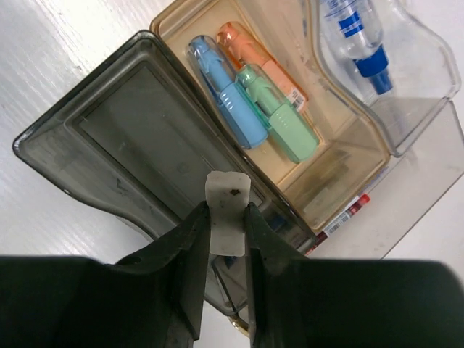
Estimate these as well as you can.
After going 9.2 in forward, am I still short of the white blue-capped bottle at column 351, row 28? Answer: no
How far forward until the jaws are level with the blue pen at column 241, row 112? Answer: 3.1 in along the approach axis.
What's the left-right separation from the fingertips to the white blue-capped bottle at column 351, row 28? Answer: Best guess: 3.4 in to the right.
How far across, left or right, is the blue pen at column 241, row 112 from the jaws? Answer: 0.3 in to the right.
